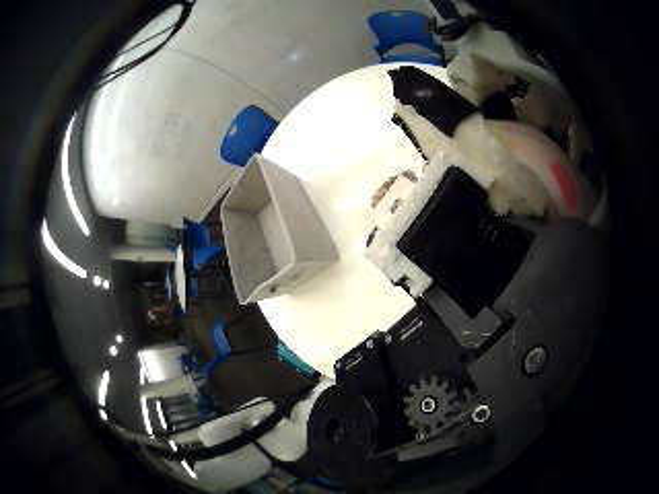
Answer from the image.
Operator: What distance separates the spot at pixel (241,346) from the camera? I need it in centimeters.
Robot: 209.9 cm
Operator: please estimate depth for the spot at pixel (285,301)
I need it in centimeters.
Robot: 48.5 cm
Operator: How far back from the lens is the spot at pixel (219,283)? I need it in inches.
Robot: 98.5 in
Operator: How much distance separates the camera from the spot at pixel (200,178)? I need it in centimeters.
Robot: 234.1 cm
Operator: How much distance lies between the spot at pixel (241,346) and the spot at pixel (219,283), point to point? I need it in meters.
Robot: 1.221 m
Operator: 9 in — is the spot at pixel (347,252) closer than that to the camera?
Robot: Nope
